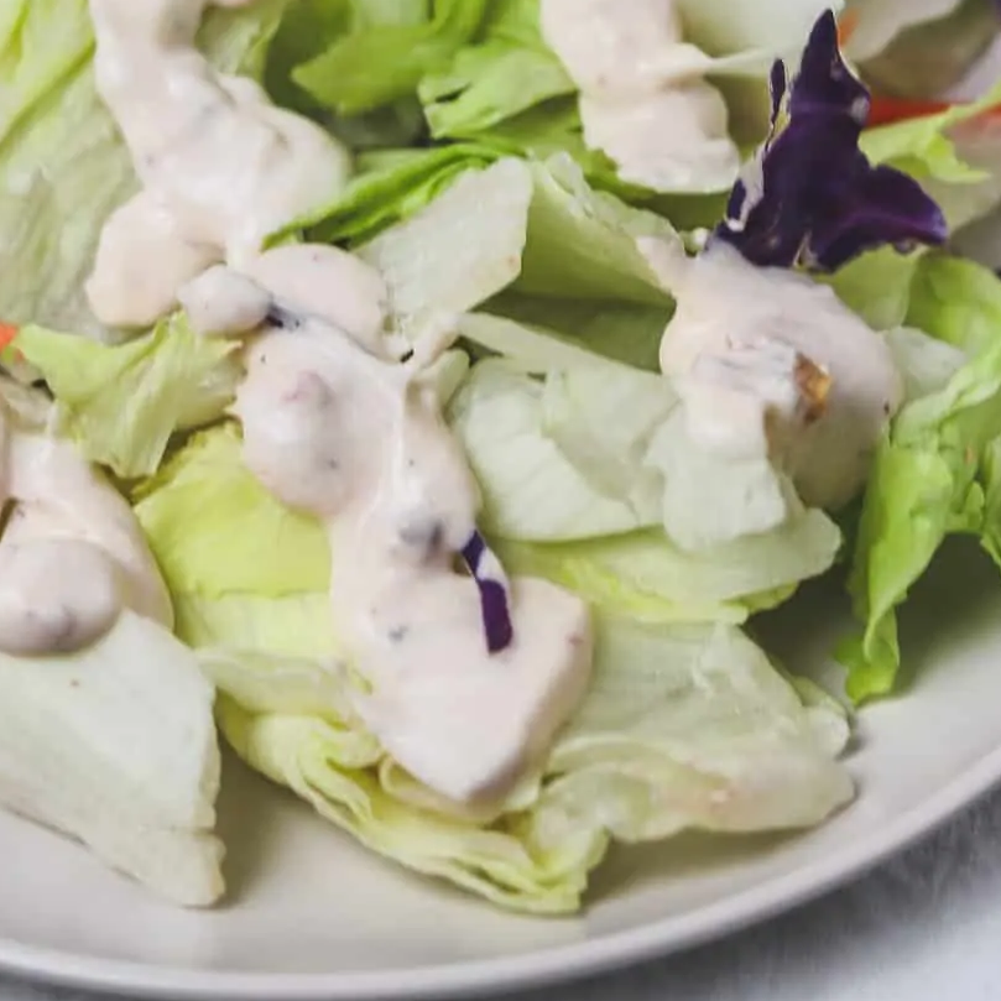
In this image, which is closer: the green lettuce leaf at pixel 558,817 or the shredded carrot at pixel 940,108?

The green lettuce leaf.

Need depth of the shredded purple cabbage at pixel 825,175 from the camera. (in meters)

~0.484 meters.

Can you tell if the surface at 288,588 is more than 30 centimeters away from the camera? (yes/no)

Yes.

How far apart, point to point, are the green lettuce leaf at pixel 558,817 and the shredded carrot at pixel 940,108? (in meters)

~0.117 meters.

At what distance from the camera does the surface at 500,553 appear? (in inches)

~18.7 inches.

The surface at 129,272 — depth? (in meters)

~0.504 meters.

